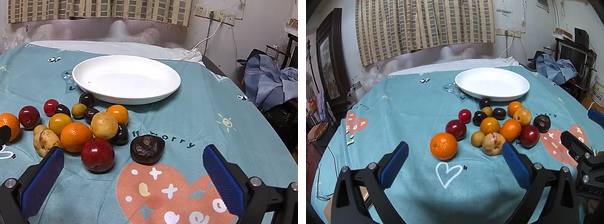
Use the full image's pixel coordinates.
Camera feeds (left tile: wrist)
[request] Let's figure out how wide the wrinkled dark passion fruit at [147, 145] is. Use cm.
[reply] roughly 4.4 cm
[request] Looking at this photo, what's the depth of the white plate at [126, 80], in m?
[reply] Roughly 0.416 m from the viewpoint.
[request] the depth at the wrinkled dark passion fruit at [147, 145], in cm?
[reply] Estimated at 21.3 cm.
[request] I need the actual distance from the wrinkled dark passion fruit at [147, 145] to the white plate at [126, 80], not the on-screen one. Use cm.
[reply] Around 23.3 cm, point to point.
